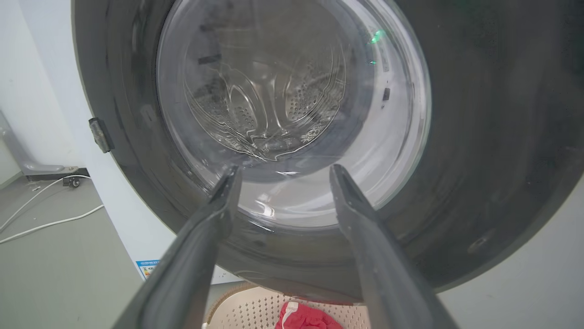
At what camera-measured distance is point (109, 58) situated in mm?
262

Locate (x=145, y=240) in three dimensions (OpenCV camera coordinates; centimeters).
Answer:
(-28.5, 16.2, 43.8)

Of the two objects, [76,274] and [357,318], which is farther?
[76,274]

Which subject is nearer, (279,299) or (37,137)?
(279,299)

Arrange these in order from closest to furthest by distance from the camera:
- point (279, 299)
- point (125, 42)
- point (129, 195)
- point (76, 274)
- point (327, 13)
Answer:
point (125, 42) < point (327, 13) < point (129, 195) < point (279, 299) < point (76, 274)

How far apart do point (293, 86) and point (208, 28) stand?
152 mm

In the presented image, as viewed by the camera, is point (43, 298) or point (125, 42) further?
point (43, 298)

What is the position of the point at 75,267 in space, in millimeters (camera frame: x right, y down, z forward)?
(-604, 309, 604)

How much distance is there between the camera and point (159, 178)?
33.9 cm

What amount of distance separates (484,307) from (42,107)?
5.065 ft

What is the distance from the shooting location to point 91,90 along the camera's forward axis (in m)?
0.269

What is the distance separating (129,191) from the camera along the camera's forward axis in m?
0.379

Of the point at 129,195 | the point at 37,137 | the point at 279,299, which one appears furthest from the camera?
the point at 37,137

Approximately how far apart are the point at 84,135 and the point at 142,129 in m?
0.090

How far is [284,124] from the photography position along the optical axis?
414mm

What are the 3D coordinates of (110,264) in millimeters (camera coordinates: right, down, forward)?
(-509, 301, 618)

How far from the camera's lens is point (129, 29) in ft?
0.846

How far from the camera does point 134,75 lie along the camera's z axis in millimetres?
290

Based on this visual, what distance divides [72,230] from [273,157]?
78.9 centimetres

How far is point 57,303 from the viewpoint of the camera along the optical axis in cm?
51.9

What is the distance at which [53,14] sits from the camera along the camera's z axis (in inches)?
9.69

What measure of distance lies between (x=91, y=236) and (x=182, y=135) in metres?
0.642

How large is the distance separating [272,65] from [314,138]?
0.150m
